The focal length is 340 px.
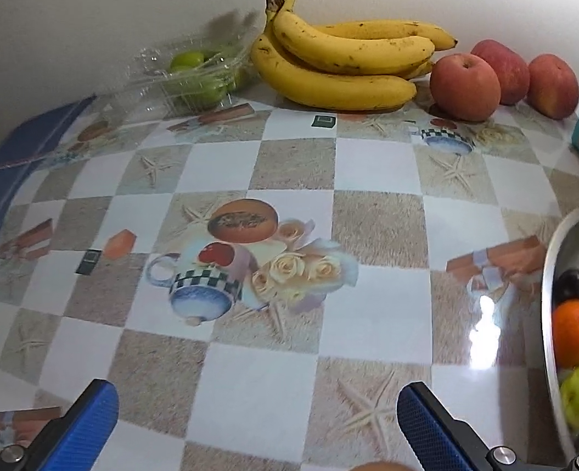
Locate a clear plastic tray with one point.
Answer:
(189, 72)

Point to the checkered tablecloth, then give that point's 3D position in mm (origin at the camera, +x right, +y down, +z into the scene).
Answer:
(260, 386), at (-15, 83, 174)

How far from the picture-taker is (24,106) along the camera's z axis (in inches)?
19.07

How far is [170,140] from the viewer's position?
1.056 feet

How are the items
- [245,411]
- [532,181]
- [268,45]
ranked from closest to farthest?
[245,411] → [532,181] → [268,45]

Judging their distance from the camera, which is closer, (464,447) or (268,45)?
(464,447)

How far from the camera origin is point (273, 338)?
191mm

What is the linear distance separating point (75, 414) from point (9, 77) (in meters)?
0.699

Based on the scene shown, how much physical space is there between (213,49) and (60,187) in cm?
25.2

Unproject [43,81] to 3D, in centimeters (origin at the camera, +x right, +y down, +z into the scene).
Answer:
(-43.0, -30.3, 44.9)

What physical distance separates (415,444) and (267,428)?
96 millimetres

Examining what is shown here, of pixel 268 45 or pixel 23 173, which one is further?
pixel 23 173

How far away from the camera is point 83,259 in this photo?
9.78 inches

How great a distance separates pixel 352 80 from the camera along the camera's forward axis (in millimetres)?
294

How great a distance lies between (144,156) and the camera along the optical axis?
0.313 m

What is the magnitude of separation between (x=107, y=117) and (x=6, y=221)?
0.642ft

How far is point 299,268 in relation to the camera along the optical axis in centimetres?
21.7

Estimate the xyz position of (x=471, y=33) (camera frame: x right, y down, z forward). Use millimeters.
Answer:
(238, -267, 333)

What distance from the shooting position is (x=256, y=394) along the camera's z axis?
17.1 centimetres
